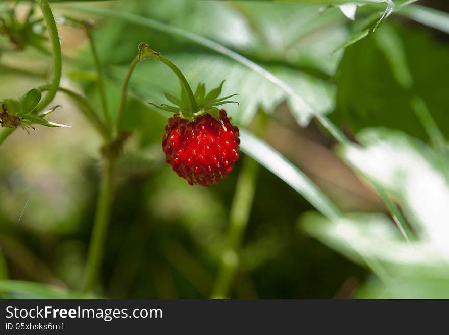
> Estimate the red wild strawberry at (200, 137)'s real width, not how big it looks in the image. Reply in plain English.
The true width of the red wild strawberry at (200, 137) is 0.4 in.
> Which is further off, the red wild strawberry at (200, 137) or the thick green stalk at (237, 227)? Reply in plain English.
Checking the red wild strawberry at (200, 137) against the thick green stalk at (237, 227), the farther from the camera turns out to be the thick green stalk.
